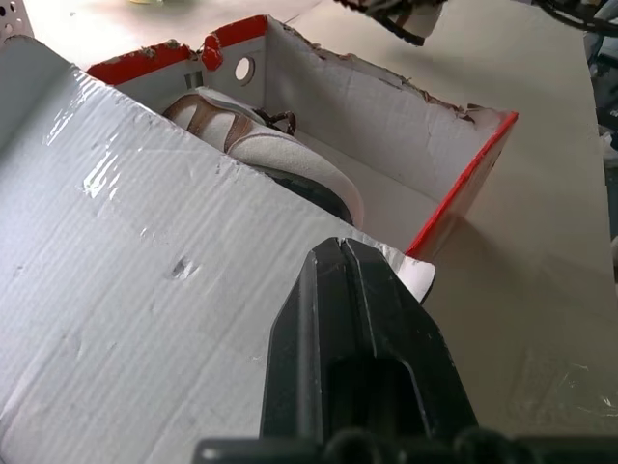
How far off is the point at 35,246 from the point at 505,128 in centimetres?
21.6

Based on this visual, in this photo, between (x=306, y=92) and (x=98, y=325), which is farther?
(x=306, y=92)

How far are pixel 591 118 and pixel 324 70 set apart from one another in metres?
0.299

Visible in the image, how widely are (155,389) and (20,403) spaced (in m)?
0.047

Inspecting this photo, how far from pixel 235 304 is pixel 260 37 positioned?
0.234 meters

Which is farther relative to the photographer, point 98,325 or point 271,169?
point 271,169

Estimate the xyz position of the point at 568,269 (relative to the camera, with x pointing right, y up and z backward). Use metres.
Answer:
(0.169, -0.024, -0.246)

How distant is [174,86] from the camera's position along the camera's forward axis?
238 millimetres

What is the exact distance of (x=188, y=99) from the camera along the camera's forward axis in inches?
8.94

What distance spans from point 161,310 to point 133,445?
0.126 ft

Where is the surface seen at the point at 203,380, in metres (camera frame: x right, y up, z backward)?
(-0.031, -0.043, -0.111)

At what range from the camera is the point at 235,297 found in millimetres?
118

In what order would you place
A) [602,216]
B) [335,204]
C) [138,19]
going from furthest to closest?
1. [138,19]
2. [602,216]
3. [335,204]

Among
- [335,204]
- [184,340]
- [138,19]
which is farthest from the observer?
[138,19]

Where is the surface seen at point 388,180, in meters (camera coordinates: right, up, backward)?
(0.058, 0.038, -0.278)

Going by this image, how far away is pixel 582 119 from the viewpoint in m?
0.382

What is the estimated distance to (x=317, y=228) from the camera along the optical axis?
0.393ft

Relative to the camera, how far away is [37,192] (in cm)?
14.9

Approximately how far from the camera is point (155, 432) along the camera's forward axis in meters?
0.108

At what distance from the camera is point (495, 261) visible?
0.244 m

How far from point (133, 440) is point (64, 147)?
117 millimetres

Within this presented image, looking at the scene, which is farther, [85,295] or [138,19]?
[138,19]

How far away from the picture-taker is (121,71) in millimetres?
210
